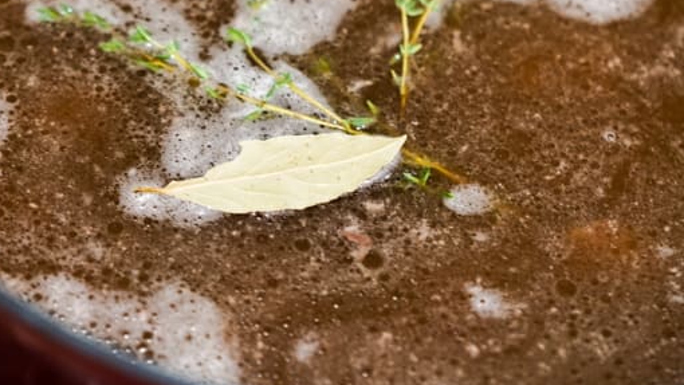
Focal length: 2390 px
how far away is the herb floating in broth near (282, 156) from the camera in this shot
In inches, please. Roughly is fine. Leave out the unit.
23
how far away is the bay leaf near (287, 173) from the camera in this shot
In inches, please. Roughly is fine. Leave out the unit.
23
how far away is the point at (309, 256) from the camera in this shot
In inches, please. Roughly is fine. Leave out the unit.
23
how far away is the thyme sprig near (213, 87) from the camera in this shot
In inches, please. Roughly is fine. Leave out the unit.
24
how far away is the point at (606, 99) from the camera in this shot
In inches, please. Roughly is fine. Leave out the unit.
25
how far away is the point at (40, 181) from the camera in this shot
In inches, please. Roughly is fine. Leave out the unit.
23
